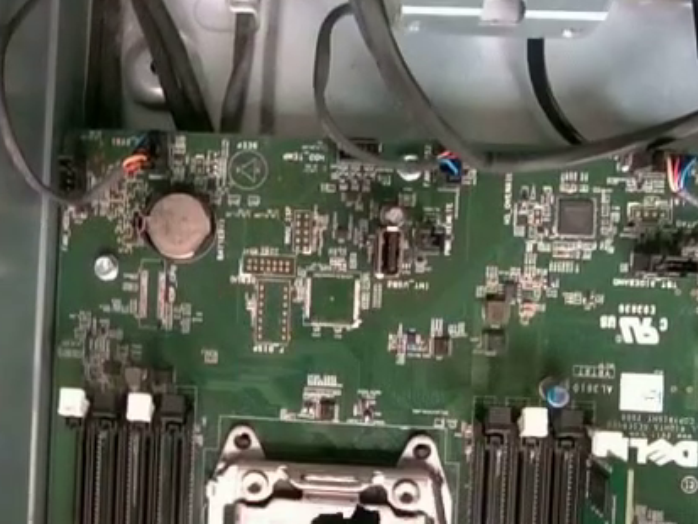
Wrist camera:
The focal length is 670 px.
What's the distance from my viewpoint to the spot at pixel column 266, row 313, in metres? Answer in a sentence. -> The range from the camera to the spot at pixel column 266, row 313 is 0.210 m.
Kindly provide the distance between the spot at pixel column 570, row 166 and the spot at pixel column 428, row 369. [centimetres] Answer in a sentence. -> From the spot at pixel column 570, row 166 to the spot at pixel column 428, row 369 it is 7.7 cm.
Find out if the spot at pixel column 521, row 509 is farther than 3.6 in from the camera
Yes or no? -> Yes
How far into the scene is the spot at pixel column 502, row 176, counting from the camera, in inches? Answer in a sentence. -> From the lens, the spot at pixel column 502, row 176 is about 8.4 in away.
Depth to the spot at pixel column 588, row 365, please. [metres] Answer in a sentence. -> The estimated depth of the spot at pixel column 588, row 365 from the camera is 0.213 m.
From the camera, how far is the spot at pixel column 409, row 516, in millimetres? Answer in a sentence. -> The camera is separated from the spot at pixel column 409, row 516 by 204 mm.
